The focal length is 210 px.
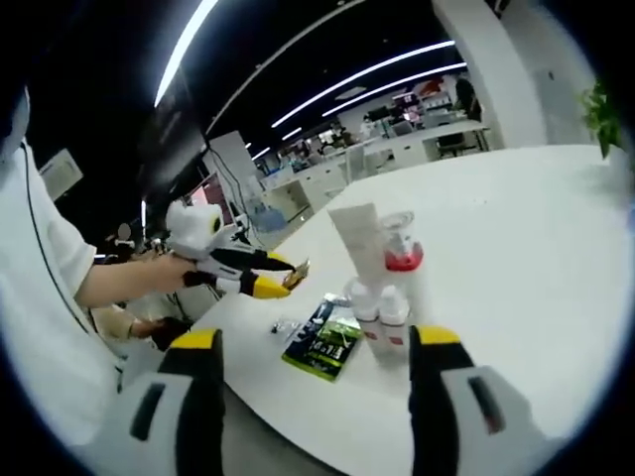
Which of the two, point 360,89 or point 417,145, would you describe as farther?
point 360,89

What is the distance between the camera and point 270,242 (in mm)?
3408

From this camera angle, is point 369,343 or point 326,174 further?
point 326,174

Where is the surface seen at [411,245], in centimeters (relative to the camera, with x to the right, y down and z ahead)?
(9.8, 0.9, 19.8)

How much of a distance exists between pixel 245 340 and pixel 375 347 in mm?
280

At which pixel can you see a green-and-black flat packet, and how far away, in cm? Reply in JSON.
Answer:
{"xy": [327, 342], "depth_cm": 29.3}

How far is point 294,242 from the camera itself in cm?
76.9

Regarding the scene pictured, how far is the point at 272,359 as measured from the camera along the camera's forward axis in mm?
308

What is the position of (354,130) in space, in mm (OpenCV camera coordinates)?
(1024, -2812, 4919)

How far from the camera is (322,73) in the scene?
338.7cm

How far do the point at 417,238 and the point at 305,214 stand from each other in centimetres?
356.7

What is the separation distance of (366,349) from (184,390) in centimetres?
25.9

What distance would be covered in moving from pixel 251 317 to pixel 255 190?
3.87 m

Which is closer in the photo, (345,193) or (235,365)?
(235,365)

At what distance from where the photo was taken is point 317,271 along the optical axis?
0.51m

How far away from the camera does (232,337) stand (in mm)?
405

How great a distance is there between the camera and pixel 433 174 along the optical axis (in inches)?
30.11

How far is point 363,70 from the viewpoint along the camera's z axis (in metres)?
3.38
